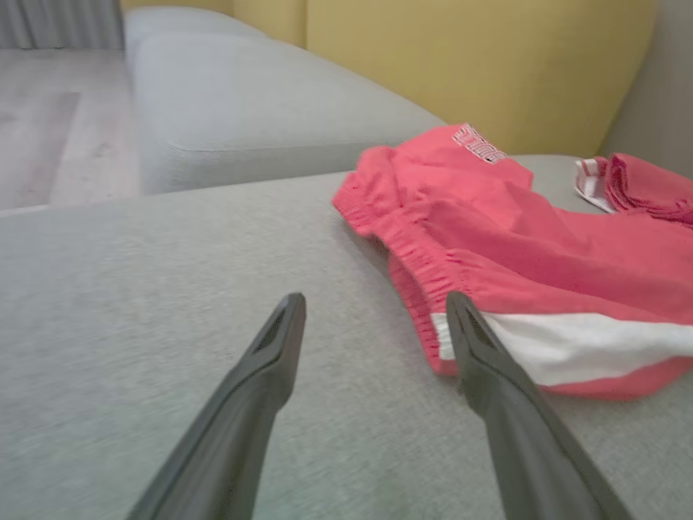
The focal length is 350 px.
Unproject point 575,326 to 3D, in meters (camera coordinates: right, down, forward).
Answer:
(0.094, 0.027, 0.136)

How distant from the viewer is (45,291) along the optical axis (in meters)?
0.188

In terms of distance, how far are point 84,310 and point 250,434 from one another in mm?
155

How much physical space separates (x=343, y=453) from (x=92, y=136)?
1605 mm

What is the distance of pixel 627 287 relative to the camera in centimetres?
18.7

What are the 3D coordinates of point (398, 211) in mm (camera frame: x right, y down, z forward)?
(28, -25, 186)

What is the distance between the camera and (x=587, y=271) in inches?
7.13

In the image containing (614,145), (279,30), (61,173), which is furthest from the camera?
(279,30)

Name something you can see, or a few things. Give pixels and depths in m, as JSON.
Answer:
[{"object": "yellow backrest", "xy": [474, 64], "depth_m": 0.692}]

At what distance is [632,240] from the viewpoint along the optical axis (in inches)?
10.30

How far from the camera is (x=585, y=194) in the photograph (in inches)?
13.91

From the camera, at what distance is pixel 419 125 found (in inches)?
25.75

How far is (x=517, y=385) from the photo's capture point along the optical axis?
0.068 meters

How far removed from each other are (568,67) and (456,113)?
0.732 feet

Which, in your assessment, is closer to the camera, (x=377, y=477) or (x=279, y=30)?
(x=377, y=477)

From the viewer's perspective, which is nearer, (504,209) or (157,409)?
(157,409)

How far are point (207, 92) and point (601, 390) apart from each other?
0.682 m

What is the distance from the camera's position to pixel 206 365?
0.156 metres
